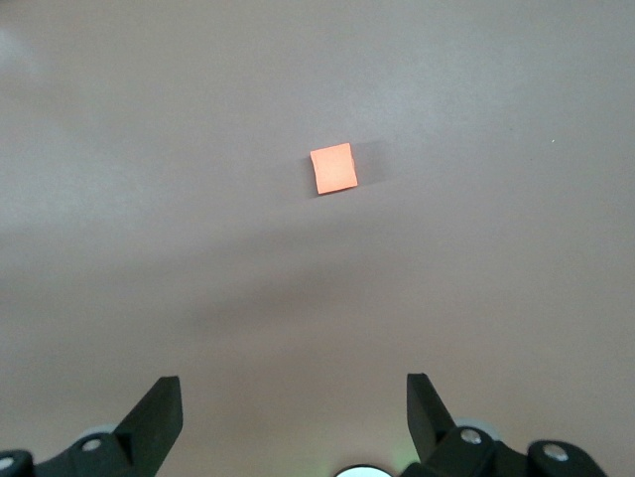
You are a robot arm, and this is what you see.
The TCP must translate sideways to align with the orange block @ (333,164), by 1.4 inches right.
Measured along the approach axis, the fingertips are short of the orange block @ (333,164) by 16.3 inches.
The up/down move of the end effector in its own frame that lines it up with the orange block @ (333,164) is 4.8 inches up.
